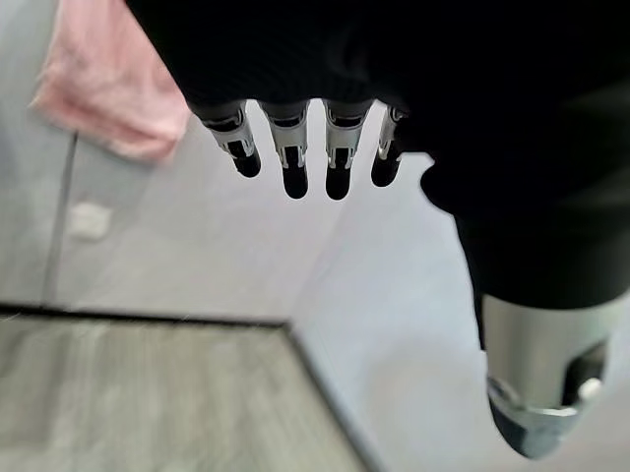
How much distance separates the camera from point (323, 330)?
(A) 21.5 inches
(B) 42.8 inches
(B)
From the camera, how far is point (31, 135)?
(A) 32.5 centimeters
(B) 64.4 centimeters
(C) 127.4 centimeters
(B)
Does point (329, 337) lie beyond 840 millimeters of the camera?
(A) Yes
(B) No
(A)
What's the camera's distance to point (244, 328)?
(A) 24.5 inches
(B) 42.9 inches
(B)
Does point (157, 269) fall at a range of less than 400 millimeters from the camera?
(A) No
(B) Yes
(A)
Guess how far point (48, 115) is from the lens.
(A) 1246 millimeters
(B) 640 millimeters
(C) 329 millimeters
(B)
